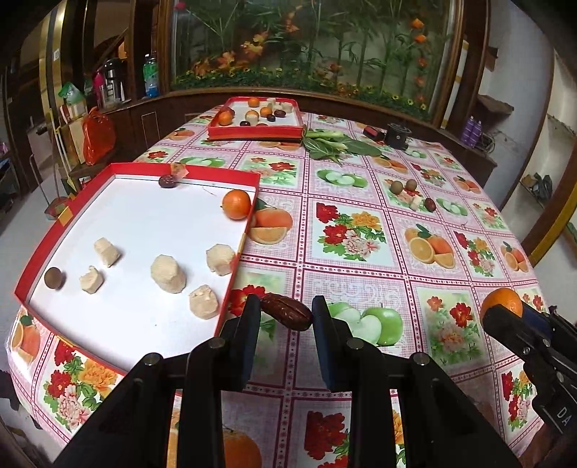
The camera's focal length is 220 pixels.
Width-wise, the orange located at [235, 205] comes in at 32 millimeters.
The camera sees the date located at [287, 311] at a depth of 111 millimeters.
